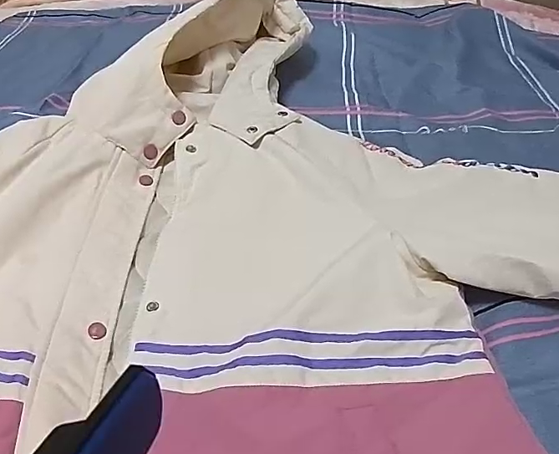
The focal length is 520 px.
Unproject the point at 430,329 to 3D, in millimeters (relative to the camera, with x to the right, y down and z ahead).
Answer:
(109, 75, 360)

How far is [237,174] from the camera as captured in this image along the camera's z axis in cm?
49.0

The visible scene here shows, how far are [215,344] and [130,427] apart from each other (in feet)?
0.868

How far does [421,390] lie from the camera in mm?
328

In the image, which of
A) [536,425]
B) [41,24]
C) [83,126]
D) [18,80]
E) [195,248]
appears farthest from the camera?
[41,24]

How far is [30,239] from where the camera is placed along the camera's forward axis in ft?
1.442

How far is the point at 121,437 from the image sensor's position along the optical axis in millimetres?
97

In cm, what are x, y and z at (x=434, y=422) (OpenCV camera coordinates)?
(9.7, 12.9, 30.8)

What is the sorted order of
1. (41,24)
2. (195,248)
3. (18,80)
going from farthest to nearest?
(41,24), (18,80), (195,248)

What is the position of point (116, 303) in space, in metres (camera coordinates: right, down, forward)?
(-0.135, 0.061, 0.404)

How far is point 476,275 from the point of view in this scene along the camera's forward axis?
1.268 feet

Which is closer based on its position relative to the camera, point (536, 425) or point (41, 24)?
point (536, 425)

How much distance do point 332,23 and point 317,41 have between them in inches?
2.93

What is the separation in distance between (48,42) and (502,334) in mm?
818

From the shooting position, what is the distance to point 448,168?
20.01 inches

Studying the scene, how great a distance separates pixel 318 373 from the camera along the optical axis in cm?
33.7

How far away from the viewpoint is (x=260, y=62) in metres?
0.606

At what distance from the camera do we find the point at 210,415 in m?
0.320

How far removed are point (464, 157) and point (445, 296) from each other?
0.818 feet

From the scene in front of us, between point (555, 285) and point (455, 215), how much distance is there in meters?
0.108

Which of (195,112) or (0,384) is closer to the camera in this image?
(0,384)

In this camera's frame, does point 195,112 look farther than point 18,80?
No

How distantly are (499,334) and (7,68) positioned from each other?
78.4cm
